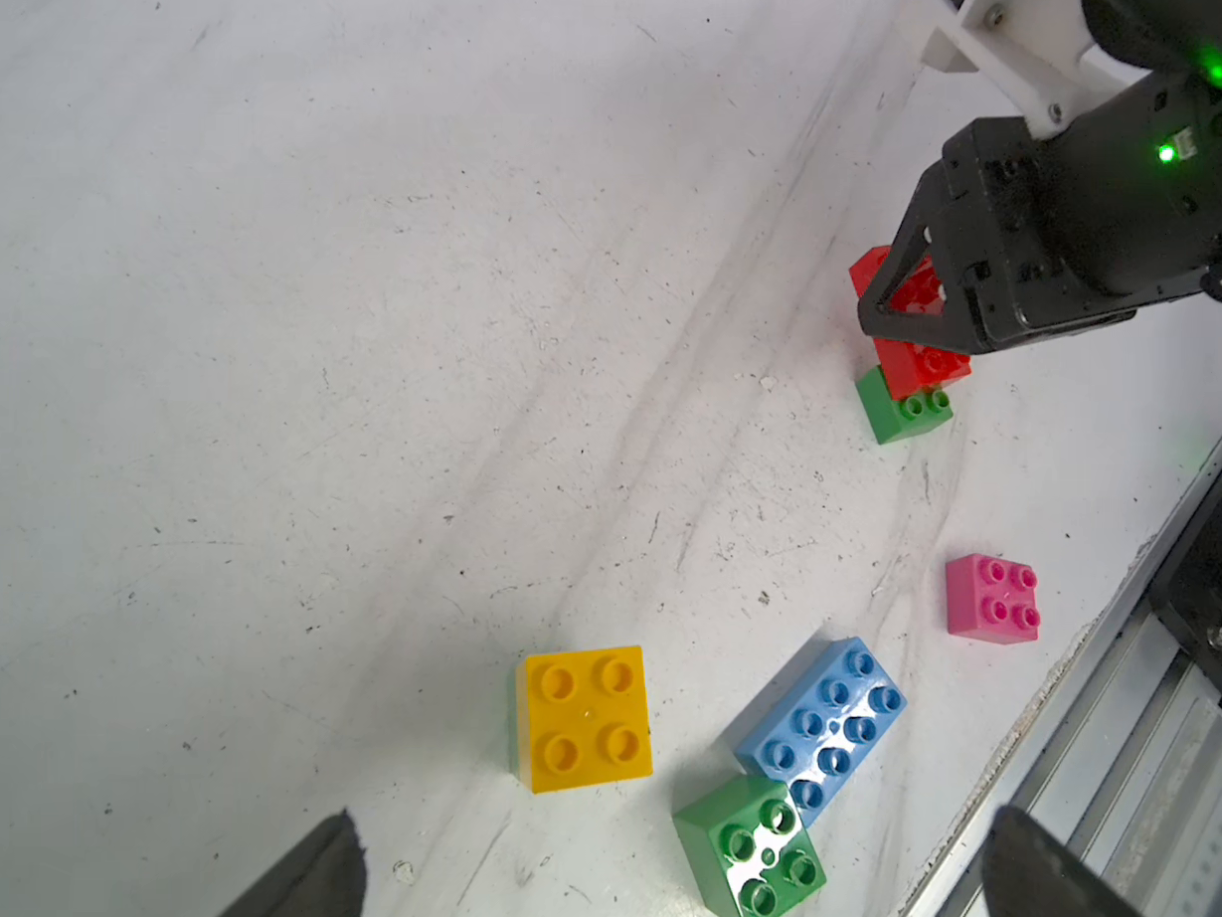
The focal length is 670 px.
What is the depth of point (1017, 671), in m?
0.30
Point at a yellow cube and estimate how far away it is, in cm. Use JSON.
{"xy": [584, 732], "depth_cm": 17.2}
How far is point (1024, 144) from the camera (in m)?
0.22
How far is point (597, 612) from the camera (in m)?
0.26
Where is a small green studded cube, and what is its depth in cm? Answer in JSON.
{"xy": [743, 835], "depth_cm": 21.1}
